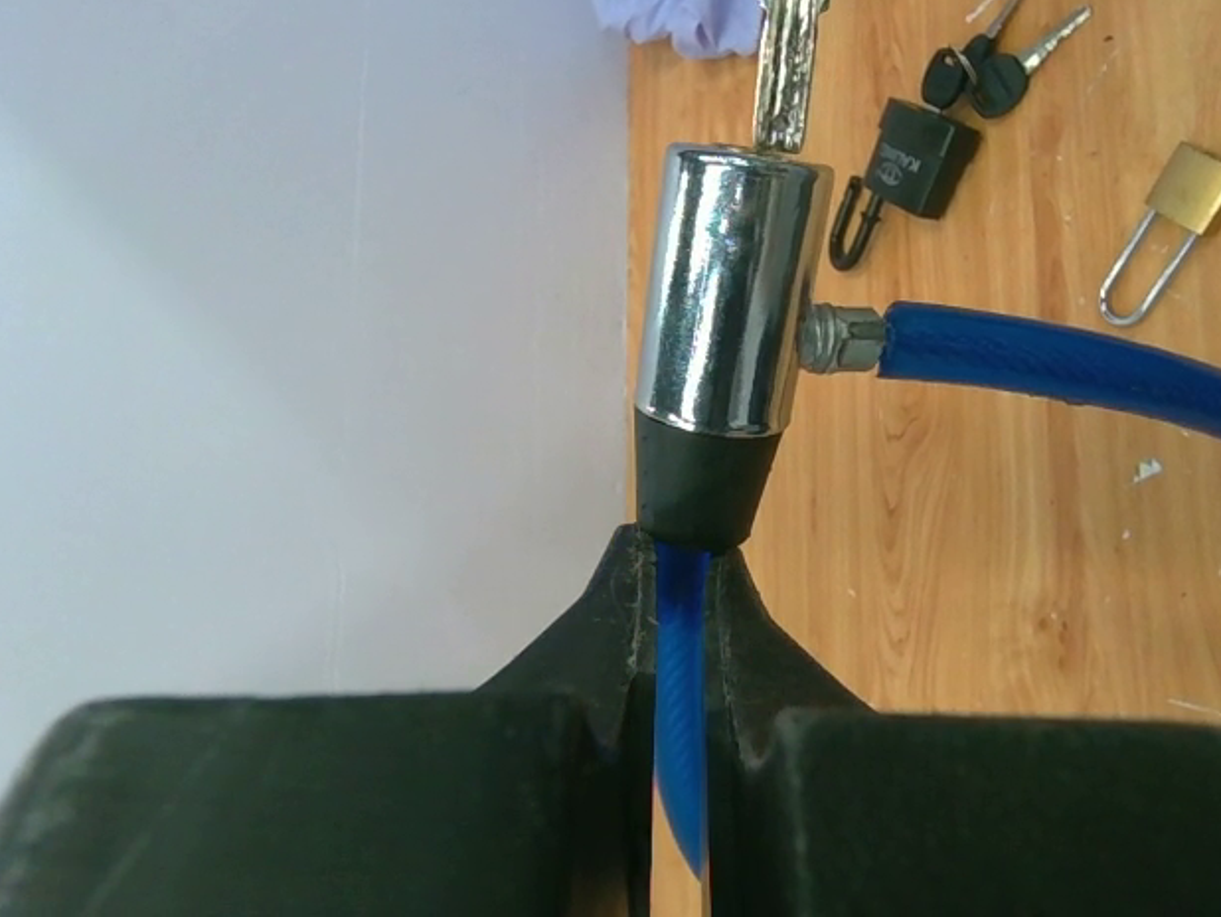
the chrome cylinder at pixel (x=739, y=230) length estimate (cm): 3.9
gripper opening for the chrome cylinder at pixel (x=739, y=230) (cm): 2.3
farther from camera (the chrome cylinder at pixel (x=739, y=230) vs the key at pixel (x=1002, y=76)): key
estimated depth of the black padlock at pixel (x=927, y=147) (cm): 43.0
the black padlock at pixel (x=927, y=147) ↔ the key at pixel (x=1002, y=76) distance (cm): 4.6
